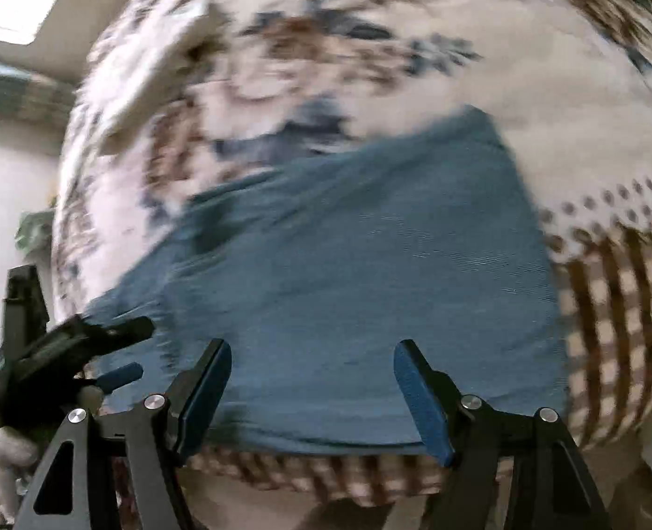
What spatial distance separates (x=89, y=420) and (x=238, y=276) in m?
0.24

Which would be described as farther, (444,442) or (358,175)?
(358,175)

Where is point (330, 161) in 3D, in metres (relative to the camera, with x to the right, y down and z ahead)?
(0.005, -0.094, 0.255)

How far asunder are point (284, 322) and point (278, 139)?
0.642 ft

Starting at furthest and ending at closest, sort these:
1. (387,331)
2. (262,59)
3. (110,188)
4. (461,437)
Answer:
(110,188) → (262,59) → (387,331) → (461,437)

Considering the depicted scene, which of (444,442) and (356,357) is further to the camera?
(356,357)

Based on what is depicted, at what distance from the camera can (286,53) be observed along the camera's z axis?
30.5 cm

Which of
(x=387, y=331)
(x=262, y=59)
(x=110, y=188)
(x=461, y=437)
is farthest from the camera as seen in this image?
(x=110, y=188)

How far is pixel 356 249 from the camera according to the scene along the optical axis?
25.0cm

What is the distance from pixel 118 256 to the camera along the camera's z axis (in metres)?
0.44

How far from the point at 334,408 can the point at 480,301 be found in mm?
158

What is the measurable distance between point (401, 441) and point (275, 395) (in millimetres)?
132

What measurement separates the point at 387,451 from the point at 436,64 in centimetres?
37.4

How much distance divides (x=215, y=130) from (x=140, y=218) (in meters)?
0.20

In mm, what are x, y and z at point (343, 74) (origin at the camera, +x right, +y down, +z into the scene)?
(21, -209, 270)

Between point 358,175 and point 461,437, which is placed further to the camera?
point 358,175

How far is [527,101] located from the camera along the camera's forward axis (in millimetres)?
192

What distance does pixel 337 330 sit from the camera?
25.2 centimetres

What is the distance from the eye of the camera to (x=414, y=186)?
0.23 m

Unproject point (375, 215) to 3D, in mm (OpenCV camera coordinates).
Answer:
(43, -42, 244)

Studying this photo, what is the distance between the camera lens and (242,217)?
0.29 m

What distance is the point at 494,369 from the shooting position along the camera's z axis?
0.19m

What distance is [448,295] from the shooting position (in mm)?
217
